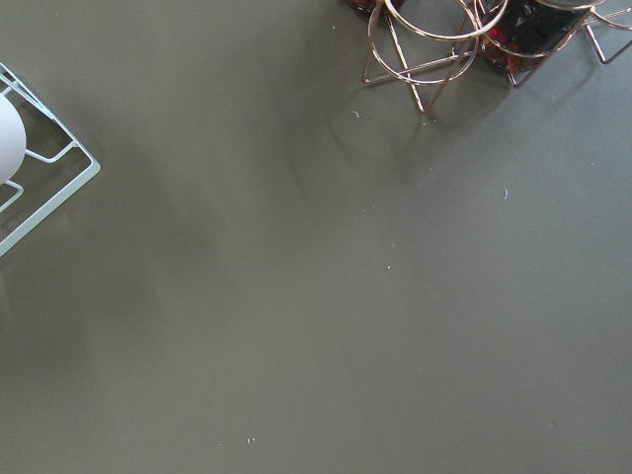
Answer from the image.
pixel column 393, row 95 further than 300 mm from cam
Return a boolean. True
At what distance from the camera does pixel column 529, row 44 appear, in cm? 35.9 cm.
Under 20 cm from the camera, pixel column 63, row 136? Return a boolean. False
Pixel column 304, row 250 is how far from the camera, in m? 0.385 m.
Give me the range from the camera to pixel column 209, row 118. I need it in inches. 15.8 in.
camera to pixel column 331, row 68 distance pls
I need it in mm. 412 mm.
